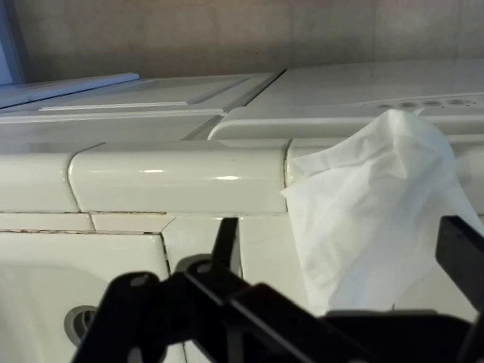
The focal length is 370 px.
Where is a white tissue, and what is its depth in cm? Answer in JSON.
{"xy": [375, 192], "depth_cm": 18.3}
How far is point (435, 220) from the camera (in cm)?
22.9
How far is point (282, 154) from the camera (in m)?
0.242
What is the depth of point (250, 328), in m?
0.088
